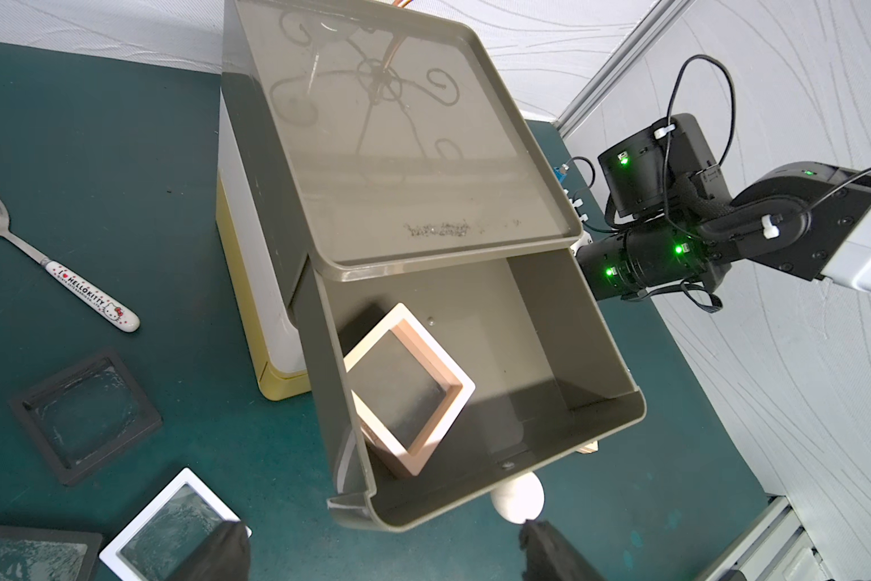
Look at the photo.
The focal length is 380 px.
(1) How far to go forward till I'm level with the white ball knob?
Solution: 8.1 cm
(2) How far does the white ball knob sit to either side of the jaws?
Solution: 7.0 cm right
